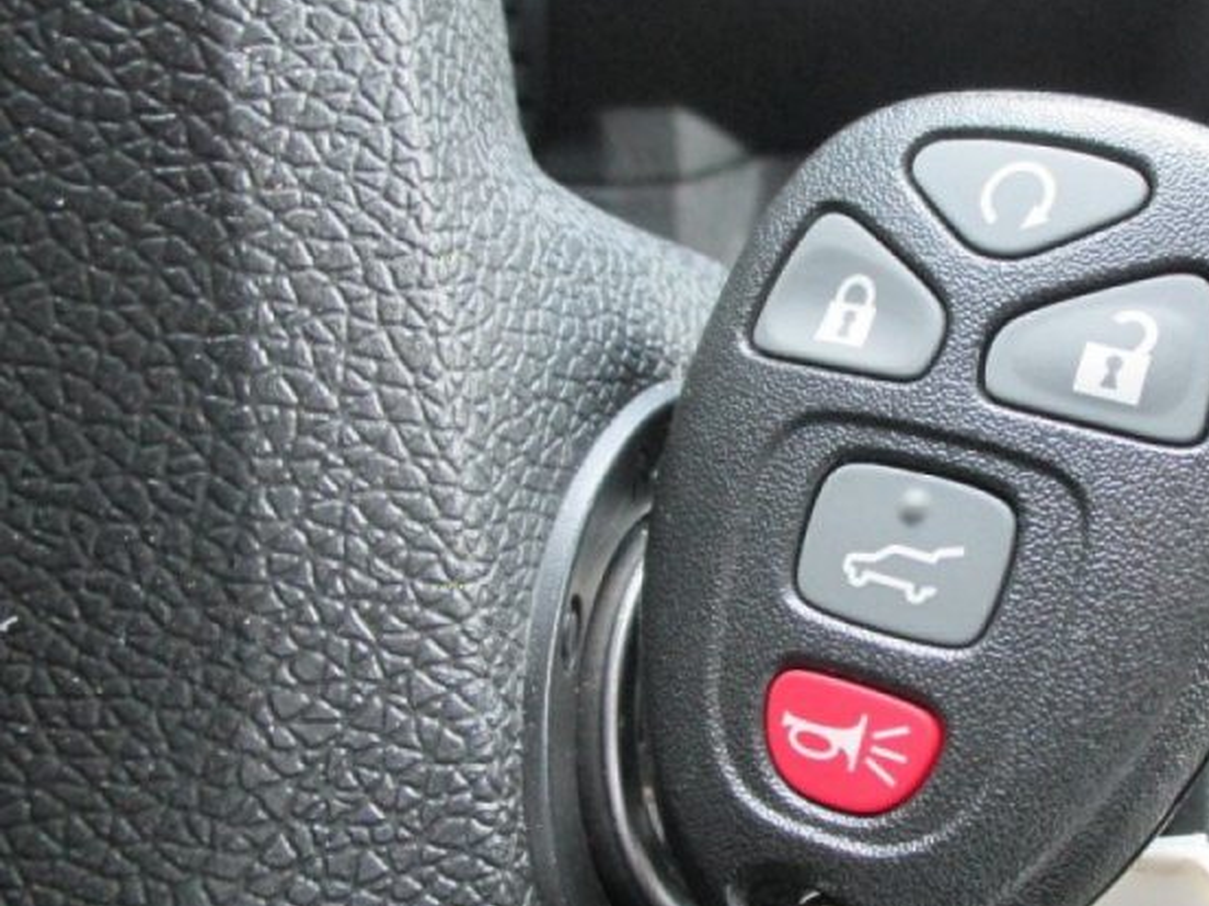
Depth to the red panic button at [848, 742], please.
A) 161 mm
B) 311 mm
A

I'd like to know the distance between the red panic button at [848, 742] and pixel [294, 823].
A) 21 mm
B) 100 mm
C) 36 mm
D) 60 mm
C

Where along the depth axis is pixel [40, 346], counting from the camera?
A) 105 mm
B) 162 mm
B

